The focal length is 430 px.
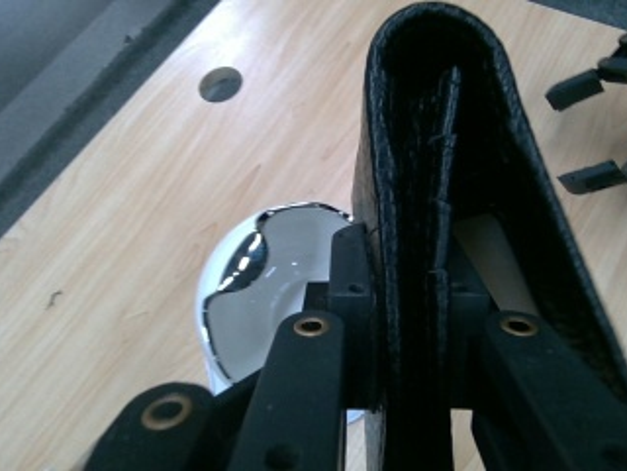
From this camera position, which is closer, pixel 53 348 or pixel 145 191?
pixel 53 348

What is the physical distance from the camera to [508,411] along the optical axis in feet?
0.20

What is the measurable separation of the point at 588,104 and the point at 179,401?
1.481 ft

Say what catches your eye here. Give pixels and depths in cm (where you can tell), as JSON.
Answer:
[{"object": "wallet", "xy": [441, 148]}, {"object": "dish", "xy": [259, 285], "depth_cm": 25.5}]

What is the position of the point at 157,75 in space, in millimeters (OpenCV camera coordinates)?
(-175, -181, 492)

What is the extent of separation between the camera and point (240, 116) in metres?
0.45

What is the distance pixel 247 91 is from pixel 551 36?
32.4 cm

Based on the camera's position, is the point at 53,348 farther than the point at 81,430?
Yes

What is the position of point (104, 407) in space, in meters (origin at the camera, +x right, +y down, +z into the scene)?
(-0.169, 0.140, 0.358)

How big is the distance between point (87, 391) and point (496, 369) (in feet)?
1.27

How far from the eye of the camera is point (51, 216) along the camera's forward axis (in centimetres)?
44.0

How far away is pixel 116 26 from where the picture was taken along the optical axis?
1.40 m

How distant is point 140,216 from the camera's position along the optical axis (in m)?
0.42

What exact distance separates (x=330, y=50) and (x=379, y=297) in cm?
44.0

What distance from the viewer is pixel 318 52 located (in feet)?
1.53

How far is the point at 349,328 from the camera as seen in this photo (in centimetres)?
7.9

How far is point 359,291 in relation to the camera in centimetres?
8.1

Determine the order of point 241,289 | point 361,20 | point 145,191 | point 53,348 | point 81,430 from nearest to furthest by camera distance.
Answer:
point 241,289 → point 81,430 → point 53,348 → point 145,191 → point 361,20
